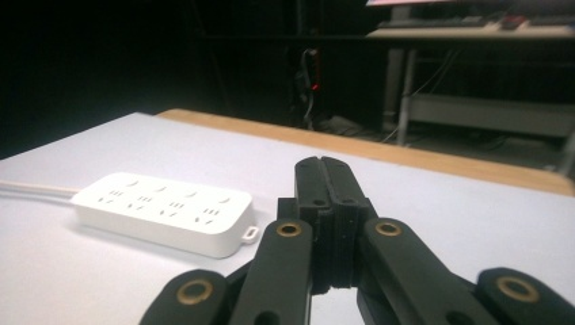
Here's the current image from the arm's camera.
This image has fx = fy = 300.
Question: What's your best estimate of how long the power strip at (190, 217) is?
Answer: 8.4 inches

